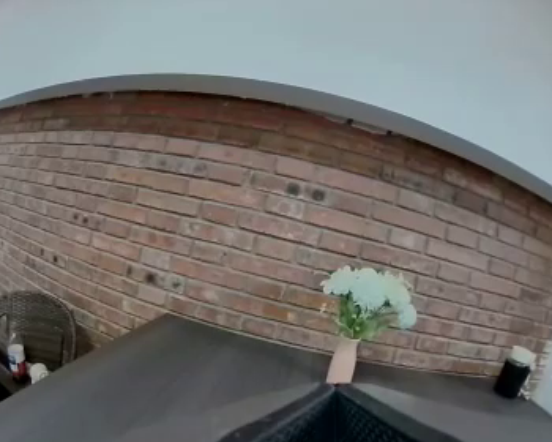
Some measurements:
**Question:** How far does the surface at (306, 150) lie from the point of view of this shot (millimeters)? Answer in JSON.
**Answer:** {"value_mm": 675}

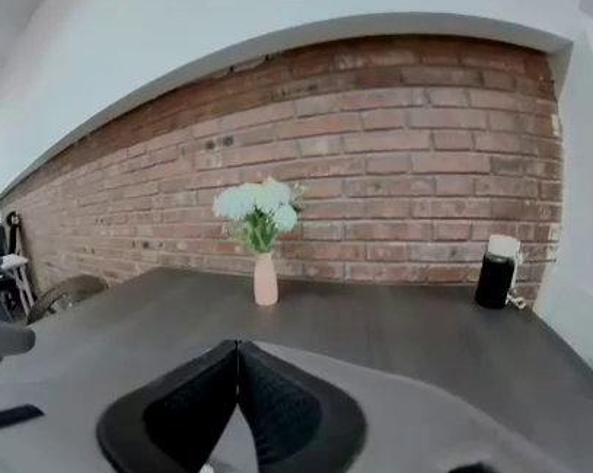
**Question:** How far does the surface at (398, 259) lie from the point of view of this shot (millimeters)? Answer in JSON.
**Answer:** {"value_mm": 616}

